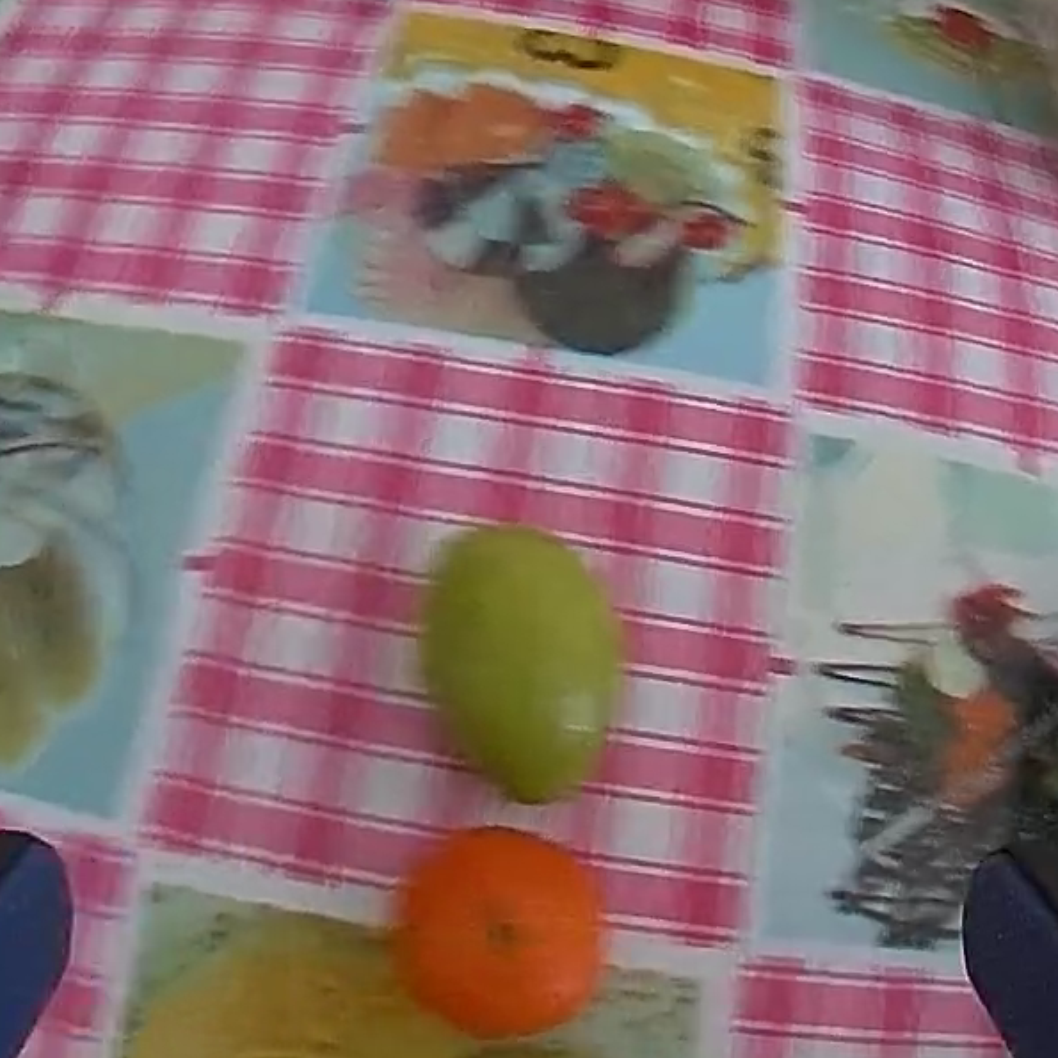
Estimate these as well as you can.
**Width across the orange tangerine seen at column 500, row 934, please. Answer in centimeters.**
3.8 cm

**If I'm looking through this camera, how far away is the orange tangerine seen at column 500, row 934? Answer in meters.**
0.175 m

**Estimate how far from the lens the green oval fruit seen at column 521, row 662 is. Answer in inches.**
7.7 in

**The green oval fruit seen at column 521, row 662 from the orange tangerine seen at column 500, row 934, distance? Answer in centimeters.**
4.9 cm

